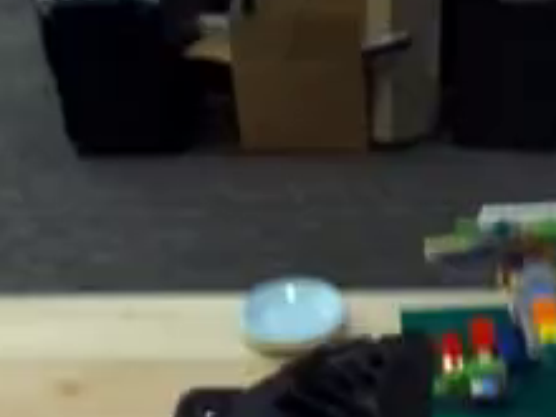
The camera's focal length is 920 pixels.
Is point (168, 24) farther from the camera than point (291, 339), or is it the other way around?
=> Point (168, 24).
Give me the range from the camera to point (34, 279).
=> 2.81 m.
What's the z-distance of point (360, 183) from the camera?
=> 3.22 m.
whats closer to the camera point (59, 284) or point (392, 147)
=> Point (59, 284).
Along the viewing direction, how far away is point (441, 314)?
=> 0.69 m.
